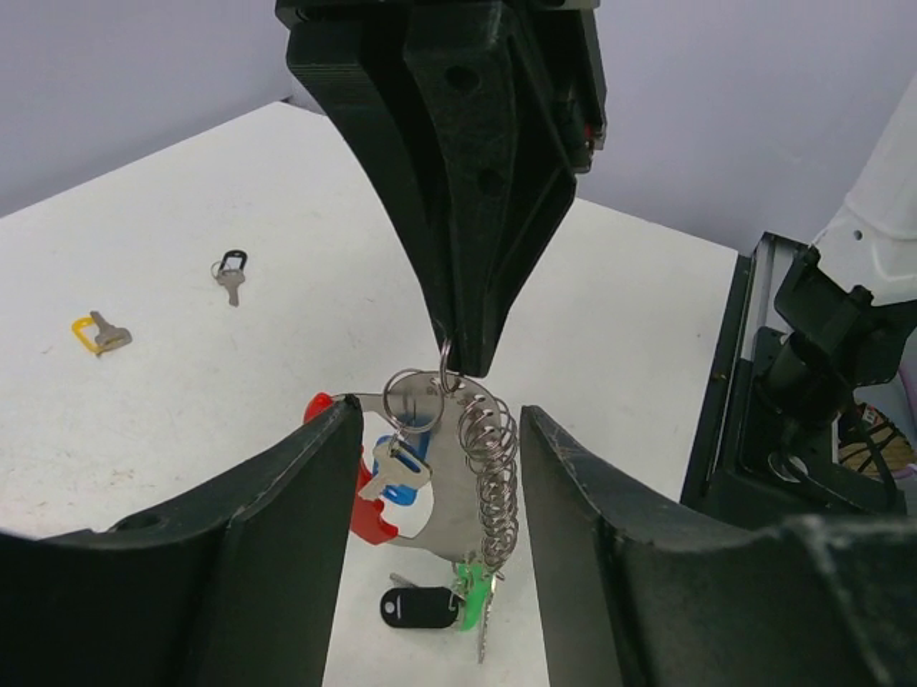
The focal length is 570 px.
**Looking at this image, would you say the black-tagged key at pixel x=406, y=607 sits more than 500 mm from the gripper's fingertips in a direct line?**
no

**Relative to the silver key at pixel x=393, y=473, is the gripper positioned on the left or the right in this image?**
right

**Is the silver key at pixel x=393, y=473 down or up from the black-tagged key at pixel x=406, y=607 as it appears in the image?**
up

